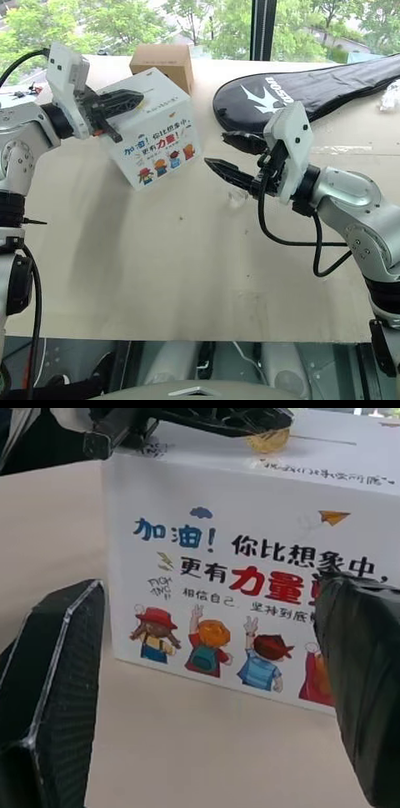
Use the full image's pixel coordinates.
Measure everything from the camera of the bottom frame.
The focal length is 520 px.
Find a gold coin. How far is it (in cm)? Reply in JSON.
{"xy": [269, 441], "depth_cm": 26.6}
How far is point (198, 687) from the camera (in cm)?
31.1
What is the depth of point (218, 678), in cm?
29.8
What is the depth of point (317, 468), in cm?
24.7
